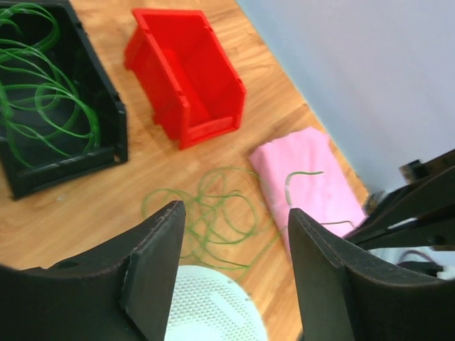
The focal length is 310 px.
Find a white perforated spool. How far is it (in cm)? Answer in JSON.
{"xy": [213, 314], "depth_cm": 31.5}
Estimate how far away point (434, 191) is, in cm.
20.3
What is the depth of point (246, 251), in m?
0.450
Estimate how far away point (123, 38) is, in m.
0.451
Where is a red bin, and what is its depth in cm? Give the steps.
Pixel: (175, 58)
Endpoints: (144, 90), (223, 49)
Span in pixels = sqrt((223 - 144)^2 + (90 - 49)^2) = 89 px
Real span: about 13.0 cm
Distance from the camera = focal length * real span / span in pixels = 310 * 13.0 / 89 = 45.3 cm
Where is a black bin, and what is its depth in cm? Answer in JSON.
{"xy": [27, 67], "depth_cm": 34.8}
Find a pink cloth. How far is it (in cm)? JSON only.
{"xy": [297, 153], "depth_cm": 54.8}
